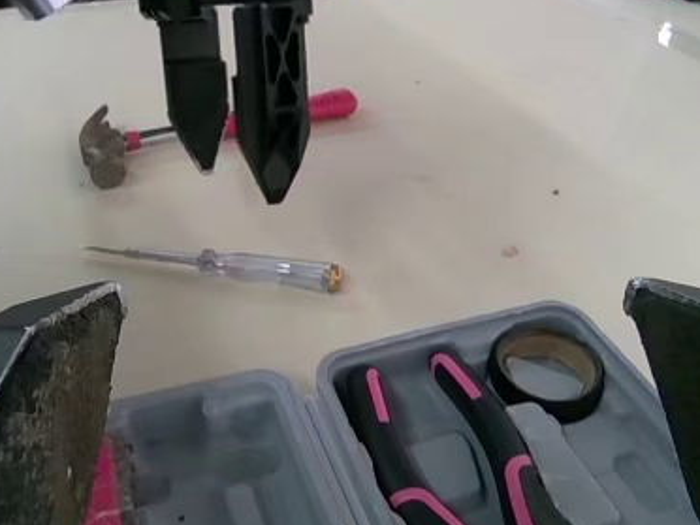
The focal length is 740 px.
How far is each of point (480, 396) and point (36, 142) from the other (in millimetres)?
328

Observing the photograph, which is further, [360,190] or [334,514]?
[360,190]

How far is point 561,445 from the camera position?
0.867 ft

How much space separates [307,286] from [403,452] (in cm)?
10.9

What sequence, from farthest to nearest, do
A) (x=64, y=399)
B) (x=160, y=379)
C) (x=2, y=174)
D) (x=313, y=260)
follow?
(x=2, y=174) > (x=313, y=260) > (x=160, y=379) > (x=64, y=399)

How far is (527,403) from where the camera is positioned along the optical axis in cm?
27.4

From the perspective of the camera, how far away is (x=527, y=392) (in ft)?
0.92

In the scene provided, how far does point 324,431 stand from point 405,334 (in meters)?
0.06

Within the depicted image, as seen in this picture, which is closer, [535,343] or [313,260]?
[535,343]

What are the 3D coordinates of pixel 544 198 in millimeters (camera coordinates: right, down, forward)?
(109, -36, 417)

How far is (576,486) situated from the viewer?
0.826ft

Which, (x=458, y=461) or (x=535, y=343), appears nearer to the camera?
(x=458, y=461)

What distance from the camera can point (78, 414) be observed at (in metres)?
0.08

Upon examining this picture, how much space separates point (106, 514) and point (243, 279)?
0.14 meters

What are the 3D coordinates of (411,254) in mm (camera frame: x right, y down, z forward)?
(30, -4, 368)

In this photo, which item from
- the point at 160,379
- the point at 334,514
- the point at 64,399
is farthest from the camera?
the point at 160,379

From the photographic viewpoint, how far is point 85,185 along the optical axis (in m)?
0.41

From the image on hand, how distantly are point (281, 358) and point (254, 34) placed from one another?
0.13 meters

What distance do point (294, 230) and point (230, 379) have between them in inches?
4.80

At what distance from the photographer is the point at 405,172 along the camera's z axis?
1.407 ft

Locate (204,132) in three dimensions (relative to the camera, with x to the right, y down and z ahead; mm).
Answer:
(-69, -62, 344)

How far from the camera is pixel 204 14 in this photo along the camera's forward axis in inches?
10.84

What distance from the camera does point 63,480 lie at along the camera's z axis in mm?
75
